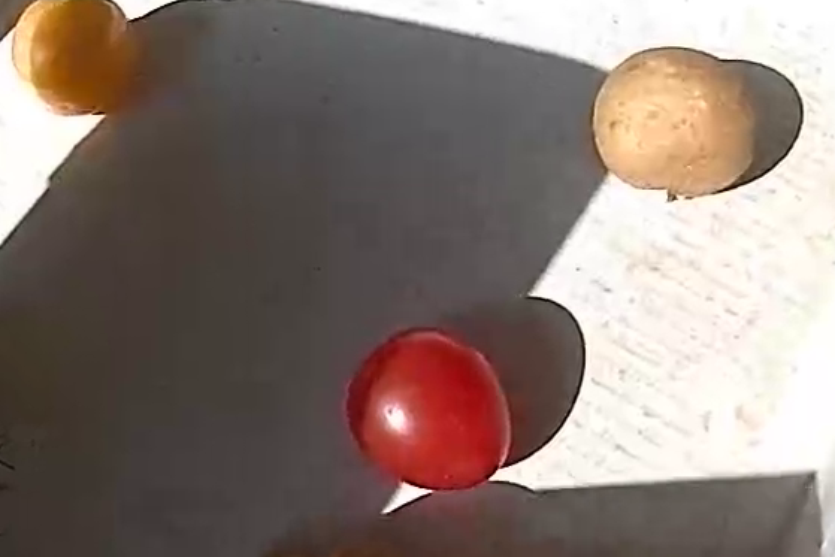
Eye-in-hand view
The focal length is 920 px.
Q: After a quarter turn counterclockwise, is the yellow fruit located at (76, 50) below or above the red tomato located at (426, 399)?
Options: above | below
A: below
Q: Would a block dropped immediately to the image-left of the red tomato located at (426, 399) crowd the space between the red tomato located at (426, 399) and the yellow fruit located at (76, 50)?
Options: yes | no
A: yes
